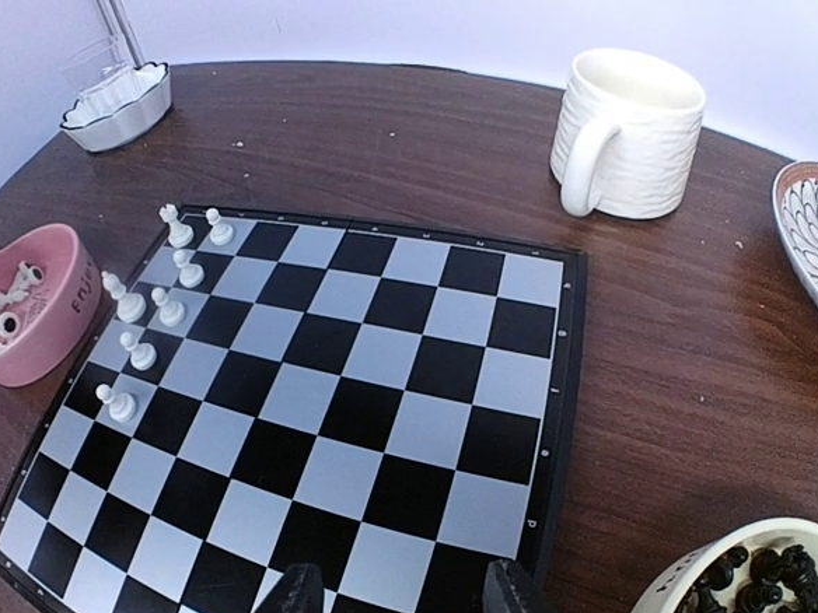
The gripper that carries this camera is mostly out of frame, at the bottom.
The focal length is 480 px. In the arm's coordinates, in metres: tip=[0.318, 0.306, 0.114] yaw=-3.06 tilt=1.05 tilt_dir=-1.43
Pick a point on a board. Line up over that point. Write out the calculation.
Board: pixel (356, 402)
Spot straight below the gripper: (431, 606)
Error right in the image ≈ -0.031 m
Error up in the image ≈ 0.093 m
Image right, in the arm's axes = (cos(yaw), sin(yaw)) = (cos(-3.06), sin(-3.06)) = (-0.997, -0.082)
Image up, in the arm's axes = (-sin(yaw), cos(yaw)) = (0.082, -0.997)
Move = error right × image right + error up × image up = -0.031 × (-0.997, -0.082) + 0.093 × (0.082, -0.997) = (0.039, -0.090) m
Goal = tip + move = (0.318, 0.306) + (0.039, -0.090) = (0.357, 0.216) m
Length of the move = √(0.039² + (-0.090)²) = 0.098 m
Lined up before the move (within 0.02 m)? 0.098 ≥ 0.02, so no
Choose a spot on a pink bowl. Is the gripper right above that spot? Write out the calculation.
Pink bowl: pixel (58, 311)
Spot straight below the gripper: (431, 606)
Error right in the image ≈ -0.229 m
Error up in the image ≈ 0.153 m
Image right, in the arm's axes = (cos(yaw), sin(yaw)) = (cos(-3.06), sin(-3.06)) = (-0.997, -0.082)
Image up, in the arm's axes = (-sin(yaw), cos(yaw)) = (0.082, -0.997)
Move = error right × image right + error up × image up = -0.229 × (-0.997, -0.082) + 0.153 × (0.082, -0.997) = (0.241, -0.134) m
Goal = tip + move = (0.318, 0.306) + (0.241, -0.134) = (0.559, 0.172) m
Length of the move = √(0.241² + (-0.134)²) = 0.276 m
Lined up (within 0.02 m)? 0.276 ≥ 0.02, so no
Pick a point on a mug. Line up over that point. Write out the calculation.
Mug: pixel (631, 118)
Spot straight below the gripper: (431, 606)
Error right in the image ≈ 0.134 m
Error up in the image ≈ 0.225 m
Image right, in the arm's axes = (cos(yaw), sin(yaw)) = (cos(-3.06), sin(-3.06)) = (-0.997, -0.082)
Image up, in the arm's axes = (-sin(yaw), cos(yaw)) = (0.082, -0.997)
Move = error right × image right + error up × image up = 0.134 × (-0.997, -0.082) + 0.225 × (0.082, -0.997) = (-0.115, -0.235) m
Goal = tip + move = (0.318, 0.306) + (-0.115, -0.235) = (0.203, 0.071) m
Length of the move = √((-0.115)² + (-0.235)²) = 0.262 m
Lined up before the move (within 0.02 m)? 0.262 ≥ 0.02, so no
